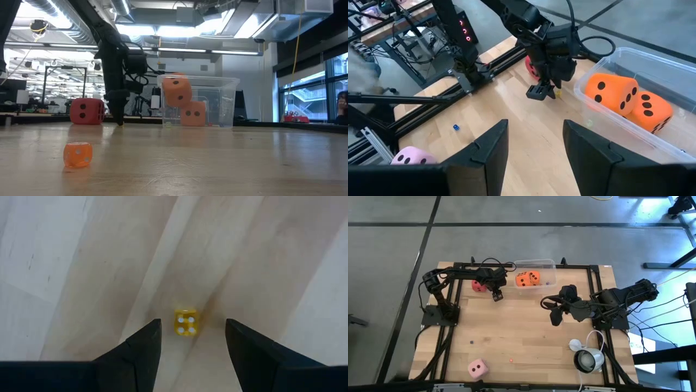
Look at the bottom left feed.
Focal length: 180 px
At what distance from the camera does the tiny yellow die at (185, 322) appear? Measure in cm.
about 10.9 centimetres
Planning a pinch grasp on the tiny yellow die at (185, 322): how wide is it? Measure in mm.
about 15 millimetres
